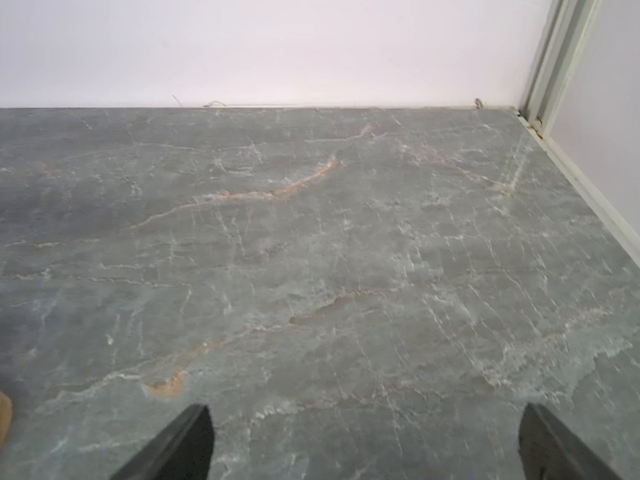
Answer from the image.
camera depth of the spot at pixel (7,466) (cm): 17.9
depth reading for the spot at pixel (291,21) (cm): 39.1
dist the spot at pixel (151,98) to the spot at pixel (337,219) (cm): 30.6
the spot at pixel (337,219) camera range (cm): 28.3
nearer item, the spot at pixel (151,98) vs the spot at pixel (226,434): spot at pixel (226,434)
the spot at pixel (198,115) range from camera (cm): 40.7
